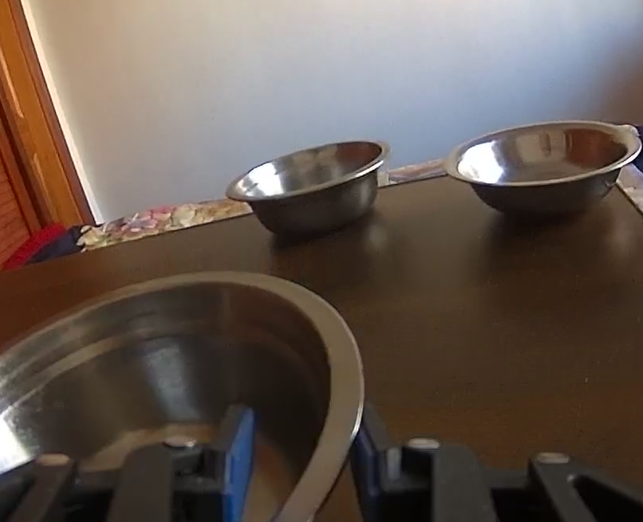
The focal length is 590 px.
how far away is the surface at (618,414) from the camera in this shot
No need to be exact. 191 millimetres
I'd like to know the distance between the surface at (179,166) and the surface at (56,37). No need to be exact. 792 millimetres
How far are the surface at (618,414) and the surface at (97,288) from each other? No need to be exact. 396 millimetres
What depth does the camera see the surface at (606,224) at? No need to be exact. 328 millimetres
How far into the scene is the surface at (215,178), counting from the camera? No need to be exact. 2321 millimetres
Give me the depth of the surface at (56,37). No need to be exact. 2176 millimetres
